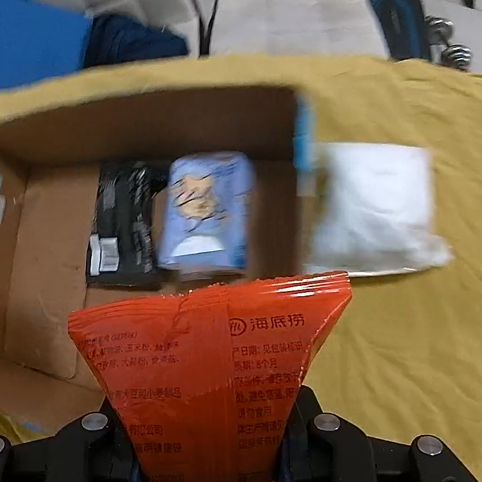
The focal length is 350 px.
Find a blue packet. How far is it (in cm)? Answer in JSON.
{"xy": [205, 216], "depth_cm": 28.4}
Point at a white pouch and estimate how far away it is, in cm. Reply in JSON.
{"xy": [375, 204], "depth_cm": 24.0}
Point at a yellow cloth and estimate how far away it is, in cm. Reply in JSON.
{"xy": [465, 363], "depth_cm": 24.1}
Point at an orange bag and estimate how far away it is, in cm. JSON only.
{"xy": [212, 368], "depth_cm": 7.7}
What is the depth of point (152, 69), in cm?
36.8
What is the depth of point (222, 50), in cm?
70.8
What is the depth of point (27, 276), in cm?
37.3
